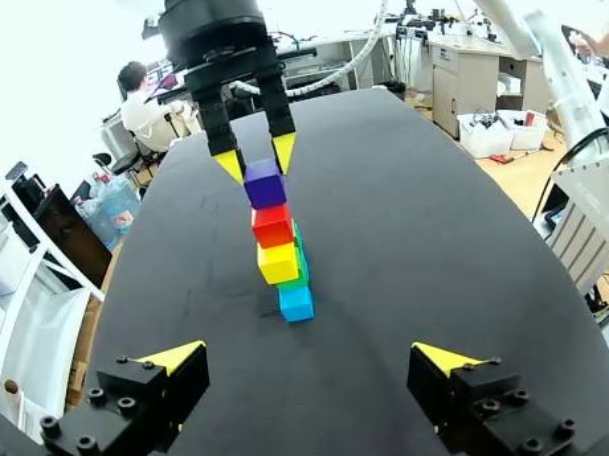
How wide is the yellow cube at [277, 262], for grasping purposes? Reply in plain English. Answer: Width-wise, the yellow cube at [277, 262] comes in at 1.3 inches.
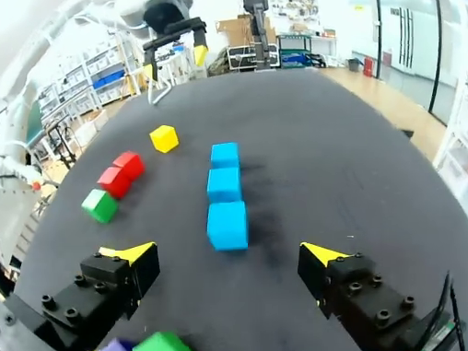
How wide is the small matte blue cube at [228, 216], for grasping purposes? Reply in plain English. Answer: Width-wise, the small matte blue cube at [228, 216] comes in at 1.2 inches.
